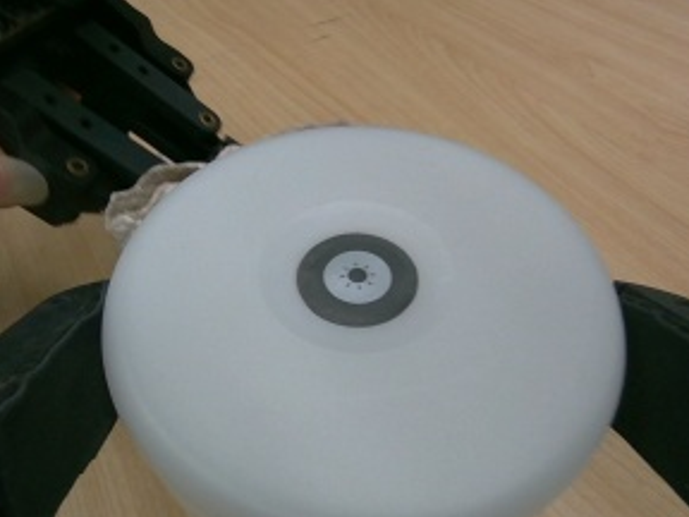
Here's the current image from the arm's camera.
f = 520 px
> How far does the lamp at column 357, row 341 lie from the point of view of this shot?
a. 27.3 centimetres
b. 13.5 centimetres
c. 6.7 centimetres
c.
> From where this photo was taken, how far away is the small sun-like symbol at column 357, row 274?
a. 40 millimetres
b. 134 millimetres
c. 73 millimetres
c.
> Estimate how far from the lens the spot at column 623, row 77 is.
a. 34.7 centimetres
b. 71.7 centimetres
a.
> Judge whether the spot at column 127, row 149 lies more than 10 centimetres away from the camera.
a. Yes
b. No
a.
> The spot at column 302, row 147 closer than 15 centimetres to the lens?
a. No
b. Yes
b.
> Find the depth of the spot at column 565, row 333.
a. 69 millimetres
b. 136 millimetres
a.
